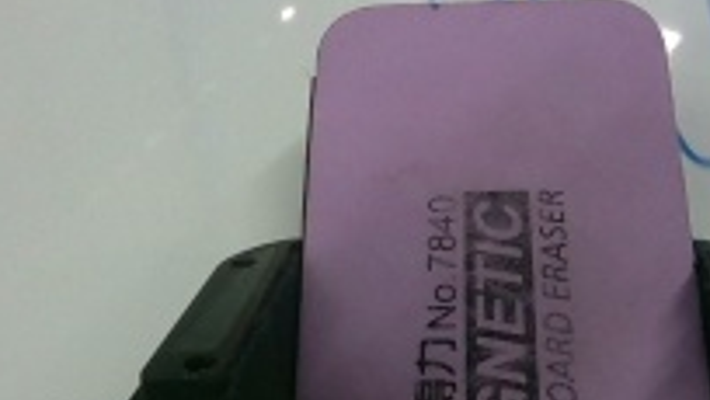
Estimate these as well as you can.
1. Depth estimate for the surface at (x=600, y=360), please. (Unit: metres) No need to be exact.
Around 0.08 metres.
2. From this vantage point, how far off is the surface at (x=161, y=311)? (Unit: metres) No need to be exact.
Around 0.14 metres.
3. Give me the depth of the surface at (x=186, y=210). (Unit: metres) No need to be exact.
Around 0.15 metres.
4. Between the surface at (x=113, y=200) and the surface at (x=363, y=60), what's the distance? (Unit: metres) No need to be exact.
Around 0.07 metres.
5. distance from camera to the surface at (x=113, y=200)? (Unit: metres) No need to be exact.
Around 0.15 metres.
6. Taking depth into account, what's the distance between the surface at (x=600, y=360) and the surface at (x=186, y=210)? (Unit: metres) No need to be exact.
Around 0.09 metres.
